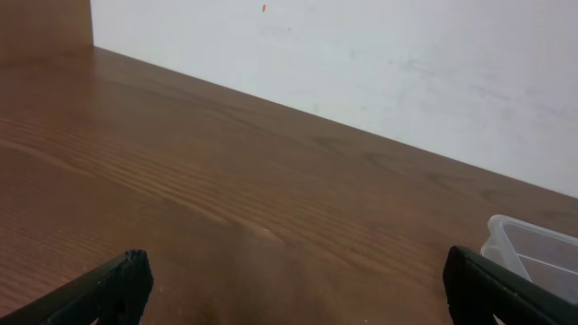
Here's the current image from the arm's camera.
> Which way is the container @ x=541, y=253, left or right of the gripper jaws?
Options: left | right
right
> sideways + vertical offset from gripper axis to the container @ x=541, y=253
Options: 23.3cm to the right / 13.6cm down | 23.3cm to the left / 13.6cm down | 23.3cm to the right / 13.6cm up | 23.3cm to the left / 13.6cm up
23.3cm to the right / 13.6cm down
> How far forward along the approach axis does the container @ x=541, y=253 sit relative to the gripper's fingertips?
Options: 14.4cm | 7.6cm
14.4cm
